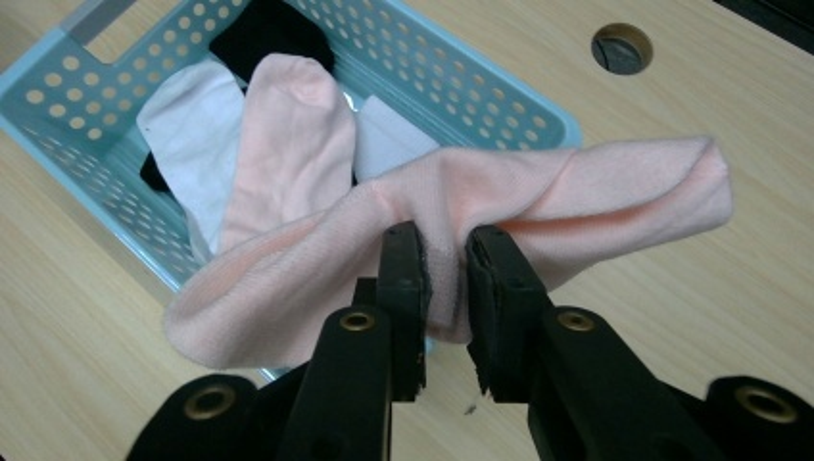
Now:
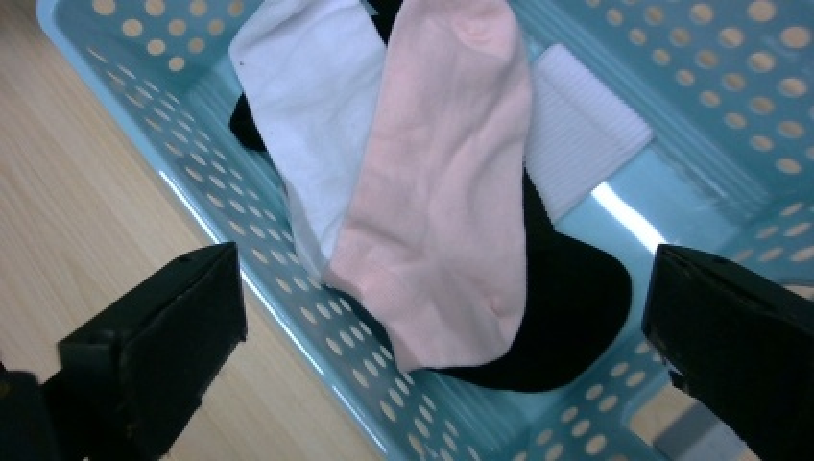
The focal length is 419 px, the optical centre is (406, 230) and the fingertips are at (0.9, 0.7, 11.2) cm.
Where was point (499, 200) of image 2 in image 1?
[333, 200]
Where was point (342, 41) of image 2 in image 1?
[221, 107]
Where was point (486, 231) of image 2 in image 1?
[321, 217]
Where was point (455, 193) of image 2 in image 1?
[301, 198]
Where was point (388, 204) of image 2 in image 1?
[252, 210]
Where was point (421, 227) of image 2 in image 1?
[277, 223]
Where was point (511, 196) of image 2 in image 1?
[342, 197]
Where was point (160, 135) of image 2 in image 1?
[83, 179]
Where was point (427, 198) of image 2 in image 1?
[281, 204]
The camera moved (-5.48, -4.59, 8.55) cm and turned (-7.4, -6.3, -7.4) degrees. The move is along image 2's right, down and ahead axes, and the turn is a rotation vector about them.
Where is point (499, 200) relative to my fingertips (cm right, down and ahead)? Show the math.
In image 1: (333, 200)
Lens distortion: small
Without the rotation = (333, 200) rotated by (7.4, 6.3, 7.4) degrees = (387, 139)
Disparity in x = 387 − 499 = -112 px
Pixels from centre = 387 − 406 = -19 px
Depth = (focal length × move right − pixels from centre × move ahead) ÷ disparity = (419 × (-5.48) − (-19) × 8.55) ÷ (-112) = (-2296.12 − (-162.45)) ÷ (-112) = -2133.67 ÷ (-112) = 19.1 cm
Right of the camera = (x − centre x) × depth ÷ focal length = (499 − 406) × 19.1 ÷ 419 = 4.2 cm
Down from the camera = (y − centre y) × depth ÷ focal length = (200 − 230) × 19.1 ÷ 419 = -1.4 cm
From the fingertips = (right, down, depth) − fingertips = (4.2, -1.4, 19.1) − (0.9, 0.7, 11.2) = (3.3, -2.1, 7.9) cm
If I closed now, would that point be between the fingertips? no
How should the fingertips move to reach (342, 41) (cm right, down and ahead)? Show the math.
In image 1: (221, 107)
Lens distortion: small
Without the rotation = (221, 107) rotated by (7.4, 6.3, 7.4) degrees = (287, 31)
Disparity in x = 287 − 342 = -55 px
Pixels from centre = 287 − 406 = -119 px
Depth = (focal length × move right − pixels from centre × move ahead) ÷ disparity = (419 × (-5.48) − (-119) × 8.55) ÷ (-55) = (-2296.12 − (-1017.45)) ÷ (-55) = -1278.67 ÷ (-55) = 23.2 cm
Right of the camera = (x − centre x) × depth ÷ focal length = (342 − 406) × 23.2 ÷ 419 = -3.5 cm
Down from the camera = (y − centre y) × depth ÷ focal length = (41 − 230) × 23.2 ÷ 419 = -10.5 cm
From the fingertips = (right, down, depth) − fingertips = (-3.5, -10.5, 23.2) − (0.9, 0.7, 11.2) = (-4.4, -11.2, 12.0) cm
If I closed now, would that point be between the fingertips? no
